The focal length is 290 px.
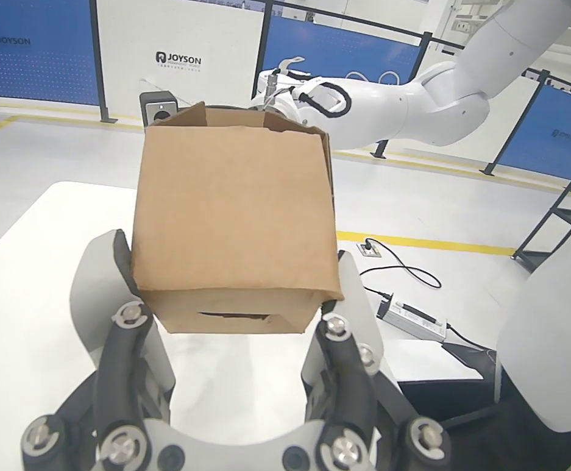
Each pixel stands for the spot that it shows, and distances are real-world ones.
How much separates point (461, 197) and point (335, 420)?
3224mm

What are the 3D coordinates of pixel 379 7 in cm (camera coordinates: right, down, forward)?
(139.0, -338.7, 461.9)

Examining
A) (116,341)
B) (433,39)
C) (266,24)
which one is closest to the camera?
(116,341)

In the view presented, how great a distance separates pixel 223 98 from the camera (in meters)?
2.761

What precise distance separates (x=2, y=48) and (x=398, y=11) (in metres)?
5.044

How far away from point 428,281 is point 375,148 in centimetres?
211.0

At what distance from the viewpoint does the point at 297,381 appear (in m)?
0.354

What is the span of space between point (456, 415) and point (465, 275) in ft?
4.254

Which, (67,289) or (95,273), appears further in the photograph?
(67,289)

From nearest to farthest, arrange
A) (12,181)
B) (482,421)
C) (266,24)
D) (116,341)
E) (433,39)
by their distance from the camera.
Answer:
(116,341), (482,421), (12,181), (266,24), (433,39)

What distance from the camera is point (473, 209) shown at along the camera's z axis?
8.805 ft

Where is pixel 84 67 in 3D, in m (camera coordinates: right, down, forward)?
(-1.755, -1.503, 2.349)

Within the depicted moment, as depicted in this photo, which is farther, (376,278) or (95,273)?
(376,278)

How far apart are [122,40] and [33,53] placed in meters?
0.806

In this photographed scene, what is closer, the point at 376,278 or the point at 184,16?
the point at 376,278

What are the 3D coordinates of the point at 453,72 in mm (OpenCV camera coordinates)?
(241, -234, 460)

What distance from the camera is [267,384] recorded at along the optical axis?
13.34 inches

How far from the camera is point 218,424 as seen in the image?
282mm

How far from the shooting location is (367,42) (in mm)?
2761

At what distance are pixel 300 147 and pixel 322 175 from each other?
0.051 ft

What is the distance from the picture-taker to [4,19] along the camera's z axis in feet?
6.539

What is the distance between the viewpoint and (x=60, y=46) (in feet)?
7.266

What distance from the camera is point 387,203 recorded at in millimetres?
2443
